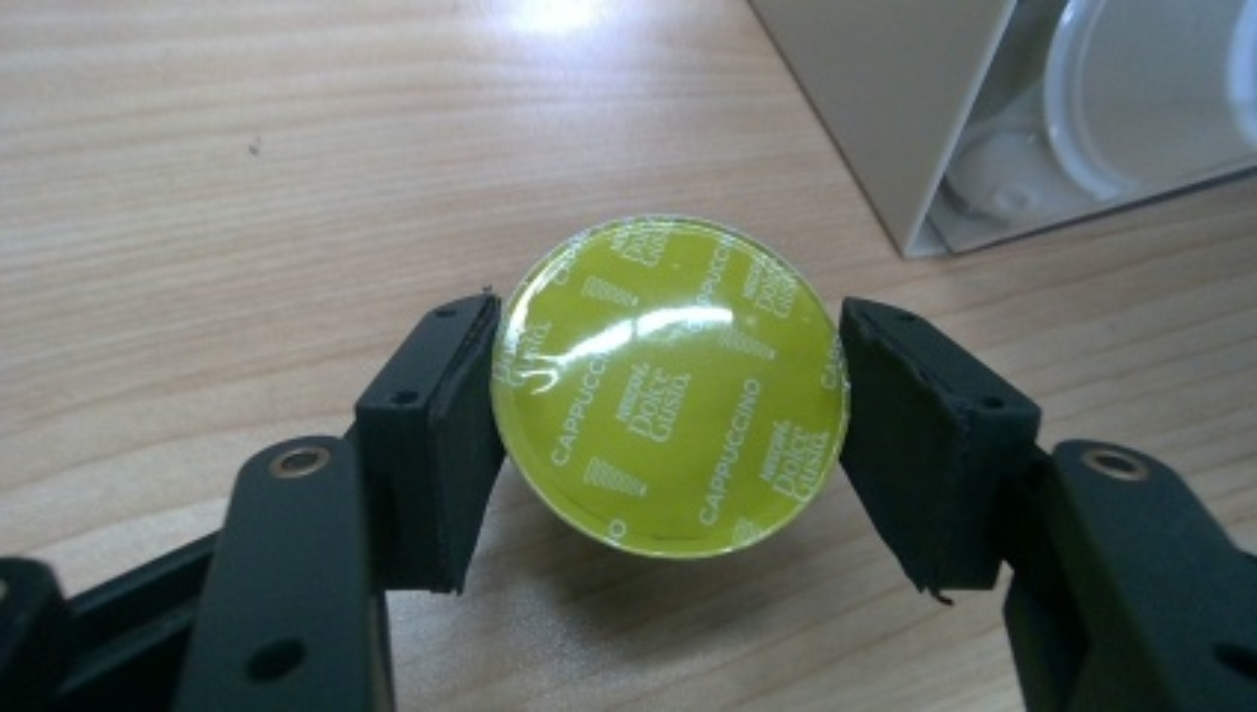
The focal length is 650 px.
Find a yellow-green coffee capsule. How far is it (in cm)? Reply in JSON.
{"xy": [668, 372], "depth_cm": 8.7}
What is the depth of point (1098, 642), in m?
0.054
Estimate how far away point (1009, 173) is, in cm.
13.7
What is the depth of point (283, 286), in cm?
14.4
